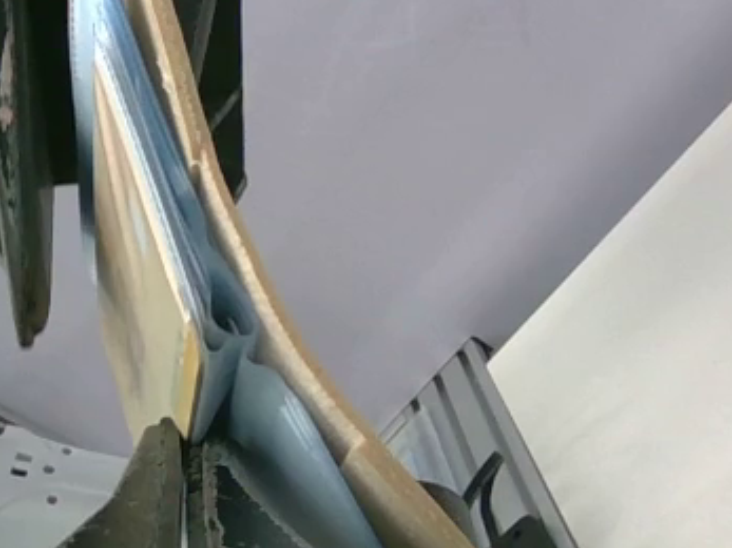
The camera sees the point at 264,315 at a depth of 124 millimetres.
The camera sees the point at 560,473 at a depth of 604 millimetres.
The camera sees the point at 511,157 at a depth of 721 millimetres.
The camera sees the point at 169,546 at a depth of 91 millimetres.
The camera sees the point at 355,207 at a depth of 721 millimetres.
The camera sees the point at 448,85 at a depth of 690 millimetres.
